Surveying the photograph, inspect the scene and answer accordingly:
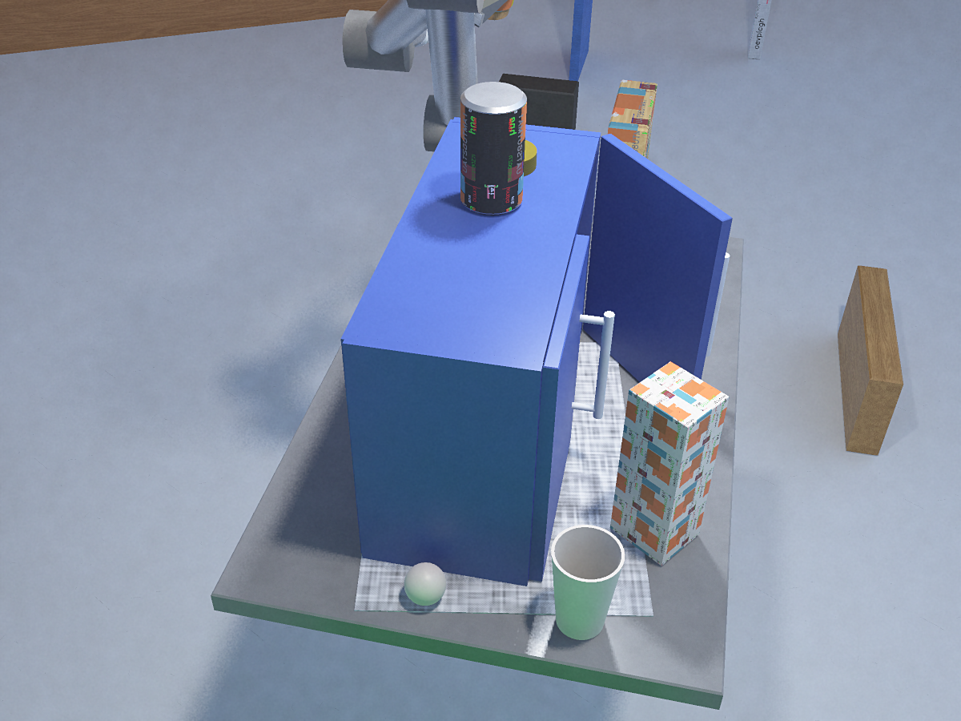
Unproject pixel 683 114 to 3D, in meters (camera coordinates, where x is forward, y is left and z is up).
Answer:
(3.726, -0.729, 0.881)

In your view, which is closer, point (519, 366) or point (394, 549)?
point (519, 366)

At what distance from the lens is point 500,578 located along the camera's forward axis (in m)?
1.076

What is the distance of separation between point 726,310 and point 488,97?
0.578 m

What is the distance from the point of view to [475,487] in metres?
0.998

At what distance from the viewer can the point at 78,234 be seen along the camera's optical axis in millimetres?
3076

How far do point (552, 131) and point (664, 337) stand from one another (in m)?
0.279

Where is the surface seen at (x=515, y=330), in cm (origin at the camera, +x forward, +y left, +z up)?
(93.4, -3.1, 2.7)

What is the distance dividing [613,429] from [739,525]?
108.0 centimetres

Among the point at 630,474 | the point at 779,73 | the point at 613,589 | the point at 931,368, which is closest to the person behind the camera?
the point at 613,589

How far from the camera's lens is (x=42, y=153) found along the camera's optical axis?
3.451m

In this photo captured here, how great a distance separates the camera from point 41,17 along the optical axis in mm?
4017

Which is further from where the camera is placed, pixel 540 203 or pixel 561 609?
pixel 540 203

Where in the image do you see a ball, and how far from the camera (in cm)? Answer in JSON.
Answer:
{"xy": [424, 584], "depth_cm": 102.9}

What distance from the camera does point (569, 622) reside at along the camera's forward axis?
39.76 inches

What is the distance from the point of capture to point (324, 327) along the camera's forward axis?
9.007ft

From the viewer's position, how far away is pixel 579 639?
40.38 inches

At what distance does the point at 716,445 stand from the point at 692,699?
0.812 feet

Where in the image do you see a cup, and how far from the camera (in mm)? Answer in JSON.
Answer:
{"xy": [585, 561], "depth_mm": 1029}
